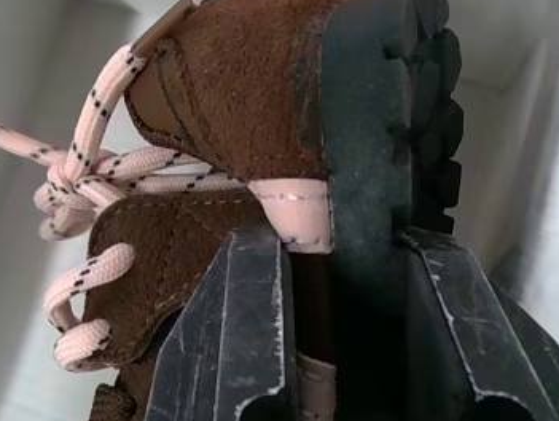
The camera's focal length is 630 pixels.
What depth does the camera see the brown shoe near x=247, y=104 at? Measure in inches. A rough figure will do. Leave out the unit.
4

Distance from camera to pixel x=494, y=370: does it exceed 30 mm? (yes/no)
yes

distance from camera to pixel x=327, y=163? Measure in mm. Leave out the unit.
89

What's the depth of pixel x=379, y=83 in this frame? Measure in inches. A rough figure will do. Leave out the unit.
3

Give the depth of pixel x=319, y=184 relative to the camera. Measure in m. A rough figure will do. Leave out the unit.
0.09

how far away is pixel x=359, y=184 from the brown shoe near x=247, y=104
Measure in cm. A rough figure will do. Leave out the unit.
2

